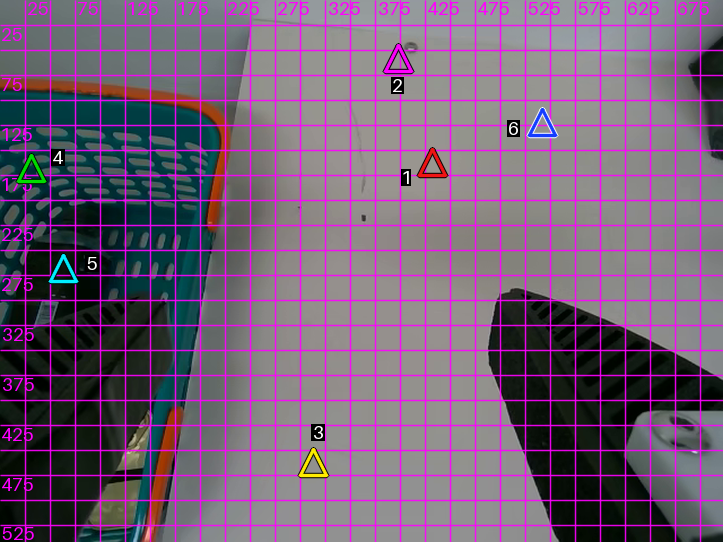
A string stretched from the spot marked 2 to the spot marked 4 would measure 392mm.
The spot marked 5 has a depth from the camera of 435mm.
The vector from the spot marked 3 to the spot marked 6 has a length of 387mm.
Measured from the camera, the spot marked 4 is 440mm away.
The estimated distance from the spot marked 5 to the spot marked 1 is 379mm.
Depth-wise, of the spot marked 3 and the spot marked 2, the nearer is the spot marked 3.
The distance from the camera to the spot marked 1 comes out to 422mm.
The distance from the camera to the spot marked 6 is 449mm.
